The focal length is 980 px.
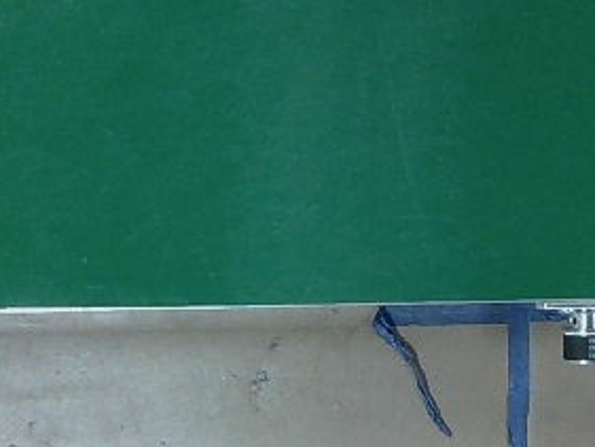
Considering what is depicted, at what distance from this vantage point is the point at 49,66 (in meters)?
0.394

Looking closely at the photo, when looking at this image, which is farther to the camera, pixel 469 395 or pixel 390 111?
pixel 469 395

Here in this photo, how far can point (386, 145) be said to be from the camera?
37.5 centimetres

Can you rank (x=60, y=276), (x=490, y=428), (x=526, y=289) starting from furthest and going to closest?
(x=490, y=428)
(x=60, y=276)
(x=526, y=289)

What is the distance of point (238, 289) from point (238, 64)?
85mm

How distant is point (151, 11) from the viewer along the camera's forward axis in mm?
390

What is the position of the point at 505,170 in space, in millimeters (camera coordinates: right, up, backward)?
(78, 20, -368)

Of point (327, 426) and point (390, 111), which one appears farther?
point (327, 426)

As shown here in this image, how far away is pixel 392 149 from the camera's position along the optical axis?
375 millimetres

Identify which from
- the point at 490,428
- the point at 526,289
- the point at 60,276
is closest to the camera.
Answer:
the point at 526,289

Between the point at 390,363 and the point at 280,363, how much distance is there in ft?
0.164

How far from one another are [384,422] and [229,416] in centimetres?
7.0

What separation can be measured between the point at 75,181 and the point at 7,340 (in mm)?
112

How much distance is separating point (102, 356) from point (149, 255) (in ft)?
0.308

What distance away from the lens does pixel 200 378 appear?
453 millimetres

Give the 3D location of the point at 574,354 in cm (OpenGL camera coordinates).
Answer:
(11.1, -5.2, -38.5)

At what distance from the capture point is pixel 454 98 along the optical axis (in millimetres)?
372

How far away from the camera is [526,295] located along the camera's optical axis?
0.363 metres

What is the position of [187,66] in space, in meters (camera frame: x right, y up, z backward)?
(-0.041, 0.058, -0.387)

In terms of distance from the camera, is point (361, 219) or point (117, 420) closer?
point (361, 219)

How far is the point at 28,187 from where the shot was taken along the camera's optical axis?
0.393 metres

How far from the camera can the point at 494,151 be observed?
14.54 inches

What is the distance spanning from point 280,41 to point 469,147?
8.1 centimetres
